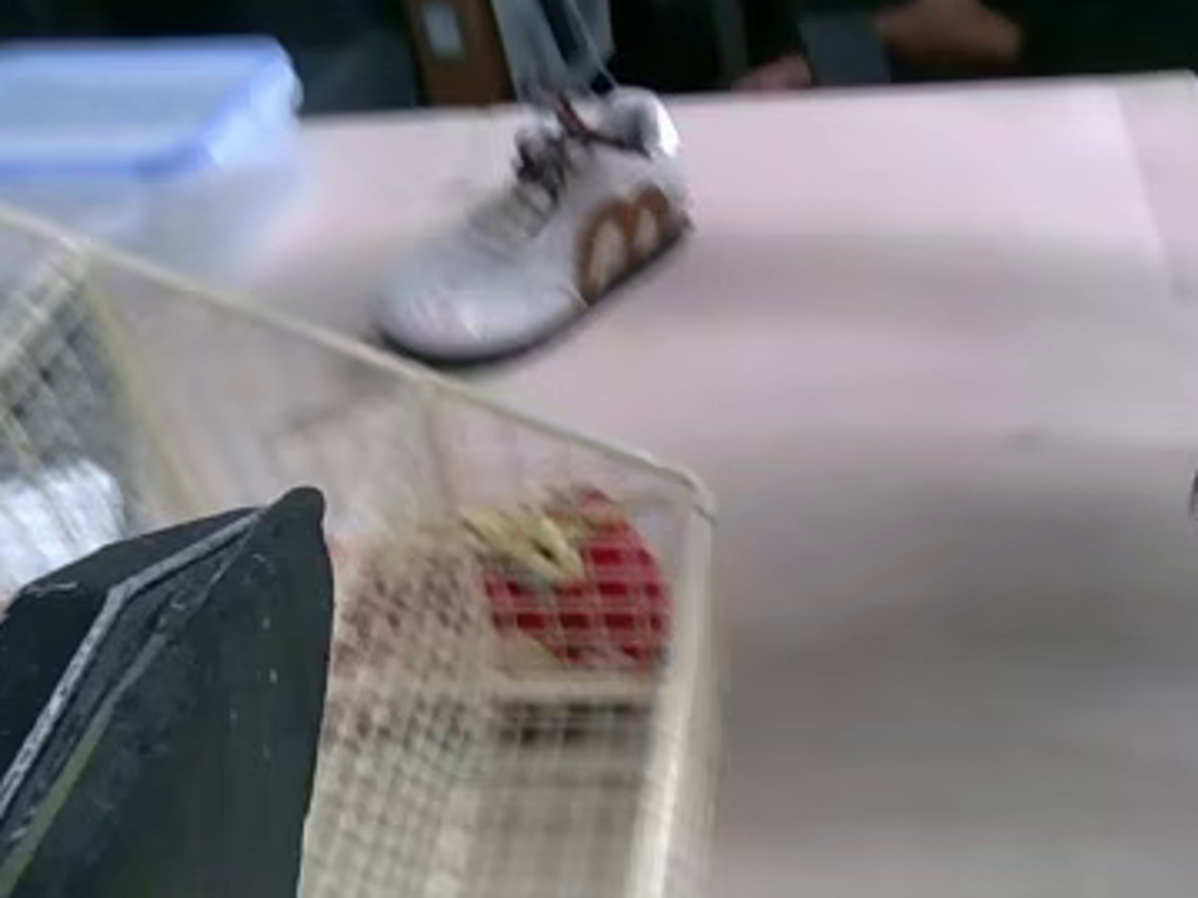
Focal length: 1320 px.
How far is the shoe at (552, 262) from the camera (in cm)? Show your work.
Real size ≈ 6.1 cm
Edge pixels: (501, 196), (588, 310)
Size in the image = √((588 - 501)² + (310 - 196)²) = 143 px
Distance = focal length · real size / size in the image = 1320 · 6.1 / 143 = 56.3 cm
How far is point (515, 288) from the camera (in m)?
0.55
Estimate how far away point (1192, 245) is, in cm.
55.8
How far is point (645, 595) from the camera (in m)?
0.36
